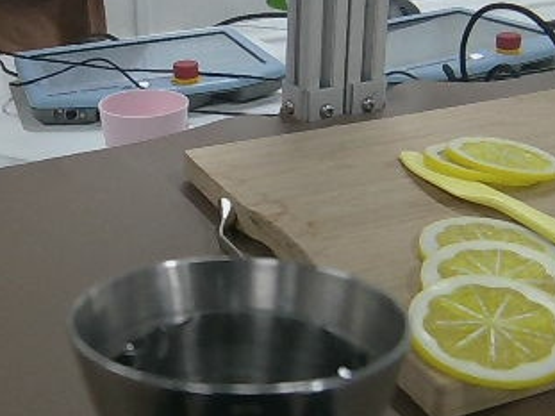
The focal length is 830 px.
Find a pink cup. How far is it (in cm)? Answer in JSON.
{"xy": [140, 113], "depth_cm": 72.4}
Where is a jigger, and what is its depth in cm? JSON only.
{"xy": [286, 354], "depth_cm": 17.6}
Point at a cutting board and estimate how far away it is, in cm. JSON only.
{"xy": [327, 197], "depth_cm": 41.9}
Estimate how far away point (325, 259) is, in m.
0.359
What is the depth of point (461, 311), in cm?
30.5
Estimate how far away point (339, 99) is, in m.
0.558
